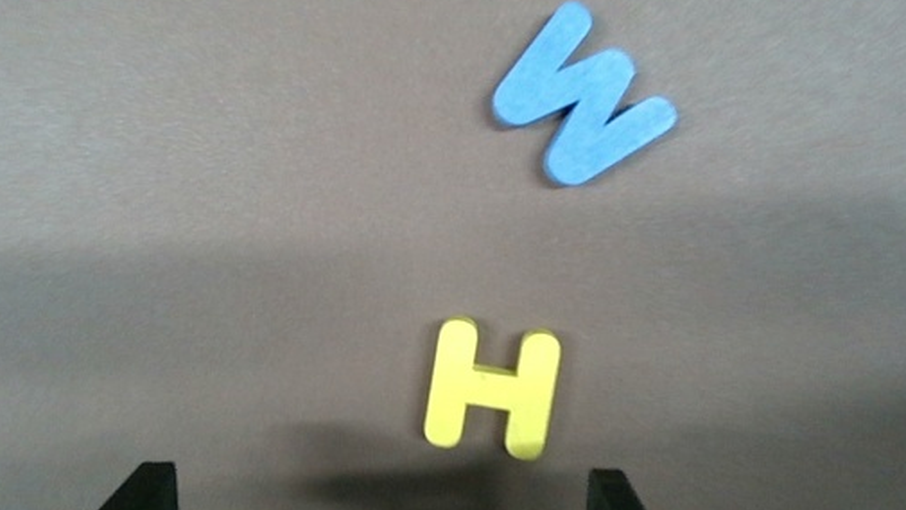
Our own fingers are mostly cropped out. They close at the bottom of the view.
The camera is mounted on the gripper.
Input: What direction, left or right, puts the gripper in line with the blue W-shaped letter?
[1] right [2] left
Output: 1
